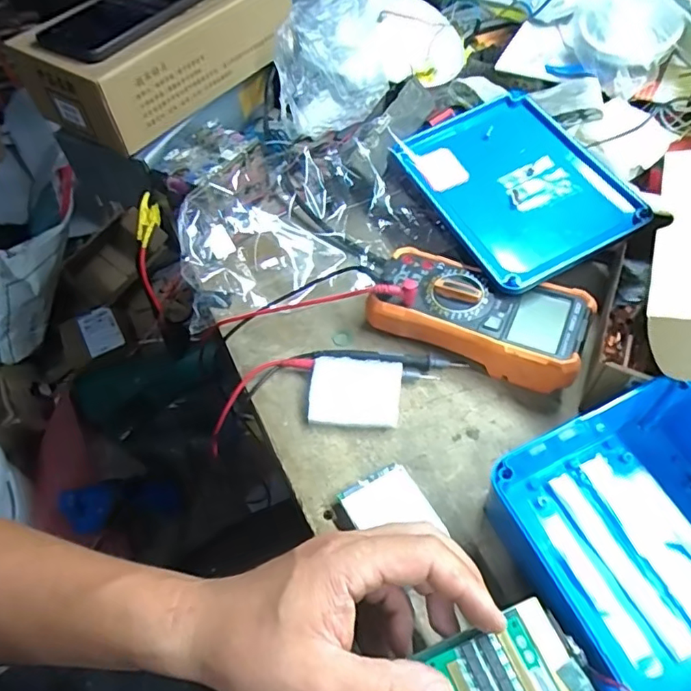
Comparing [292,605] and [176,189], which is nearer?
[292,605]

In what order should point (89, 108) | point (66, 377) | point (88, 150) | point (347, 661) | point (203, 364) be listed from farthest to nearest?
point (66, 377)
point (203, 364)
point (88, 150)
point (89, 108)
point (347, 661)

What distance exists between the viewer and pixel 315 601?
262 mm

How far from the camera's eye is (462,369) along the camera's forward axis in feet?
1.472

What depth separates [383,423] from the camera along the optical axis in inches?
16.67

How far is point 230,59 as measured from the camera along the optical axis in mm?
561

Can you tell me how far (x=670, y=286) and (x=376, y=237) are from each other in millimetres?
271

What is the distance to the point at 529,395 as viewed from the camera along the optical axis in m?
0.435

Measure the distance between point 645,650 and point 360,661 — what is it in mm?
188

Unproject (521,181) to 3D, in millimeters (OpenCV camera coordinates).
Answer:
(161, -149, 491)

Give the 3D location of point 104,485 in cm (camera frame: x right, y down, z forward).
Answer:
(-48.6, 28.2, 109.7)

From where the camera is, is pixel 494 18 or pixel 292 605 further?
pixel 494 18

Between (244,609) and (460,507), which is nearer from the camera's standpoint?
(244,609)

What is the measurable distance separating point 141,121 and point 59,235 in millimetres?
758

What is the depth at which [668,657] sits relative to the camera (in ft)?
1.050

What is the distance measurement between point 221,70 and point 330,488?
16.92 inches

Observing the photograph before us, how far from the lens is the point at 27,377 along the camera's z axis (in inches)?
50.06

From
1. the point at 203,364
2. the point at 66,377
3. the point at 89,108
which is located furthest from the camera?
the point at 66,377

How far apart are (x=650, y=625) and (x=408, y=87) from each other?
1.561 feet

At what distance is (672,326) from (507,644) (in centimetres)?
20.3

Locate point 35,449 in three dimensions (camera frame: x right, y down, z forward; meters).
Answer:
(-0.684, 0.231, 1.204)

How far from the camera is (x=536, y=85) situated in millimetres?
605

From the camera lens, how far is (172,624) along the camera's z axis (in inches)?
10.81
